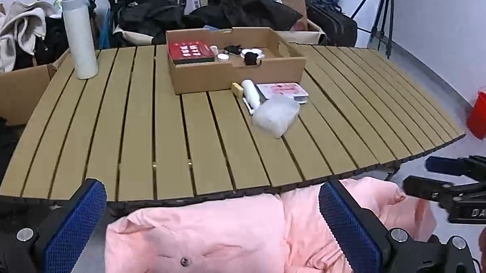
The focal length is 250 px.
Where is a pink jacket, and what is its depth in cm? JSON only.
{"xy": [234, 269], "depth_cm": 22.9}
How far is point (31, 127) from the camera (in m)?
0.43
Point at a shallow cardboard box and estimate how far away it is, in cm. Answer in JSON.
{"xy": [238, 77], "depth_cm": 53.6}
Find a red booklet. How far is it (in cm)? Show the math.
Pixel: (192, 51)
Edges: (169, 53), (211, 50)
Span in pixels = √((211 − 169)² + (53 − 50)²) = 42 px
True span ≈ 10.4 cm
Distance = focal length × true span ÷ span in pixels = 250 × 10.4 ÷ 42 = 61.9 cm
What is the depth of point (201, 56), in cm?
59.7
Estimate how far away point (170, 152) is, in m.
0.41
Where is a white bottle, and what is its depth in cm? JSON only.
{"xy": [80, 32], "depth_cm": 50.0}
